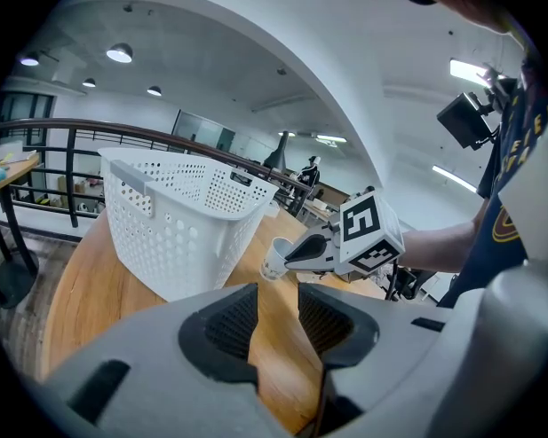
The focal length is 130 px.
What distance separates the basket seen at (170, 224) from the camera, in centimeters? I'd estimate 10.4 cm.
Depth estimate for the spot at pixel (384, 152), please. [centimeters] Somewhere near 253.9 cm.
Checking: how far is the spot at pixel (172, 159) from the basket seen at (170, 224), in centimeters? Straight line: 25.7 cm.
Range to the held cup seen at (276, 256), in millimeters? I'd say 263 mm.
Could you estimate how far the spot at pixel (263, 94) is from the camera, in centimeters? Around 346.1 cm.
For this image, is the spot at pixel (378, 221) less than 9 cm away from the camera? No
